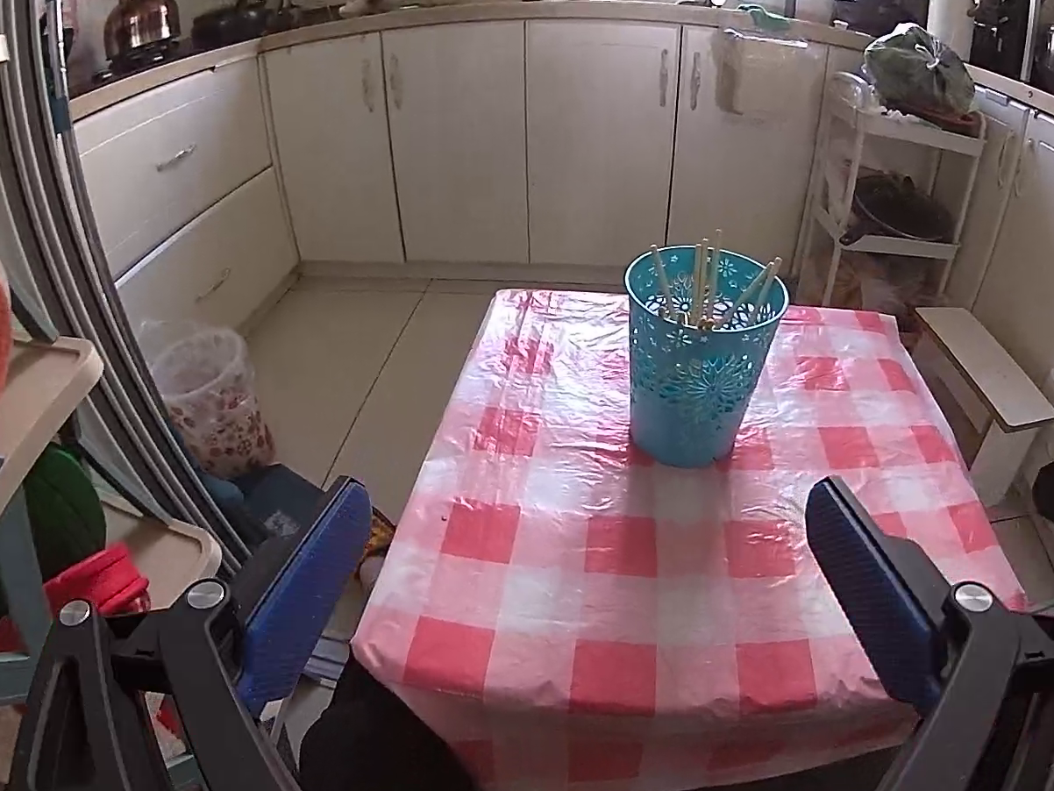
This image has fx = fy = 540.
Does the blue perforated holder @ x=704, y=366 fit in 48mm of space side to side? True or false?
false
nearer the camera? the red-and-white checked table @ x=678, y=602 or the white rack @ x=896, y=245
It's the red-and-white checked table.
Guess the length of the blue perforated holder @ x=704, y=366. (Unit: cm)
I'd guess 19.9cm.
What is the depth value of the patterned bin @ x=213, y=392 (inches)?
Roughly 30.9in.
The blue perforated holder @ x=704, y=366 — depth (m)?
It's about 0.388m away.
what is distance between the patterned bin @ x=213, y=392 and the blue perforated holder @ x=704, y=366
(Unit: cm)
Looks like 84.8cm.
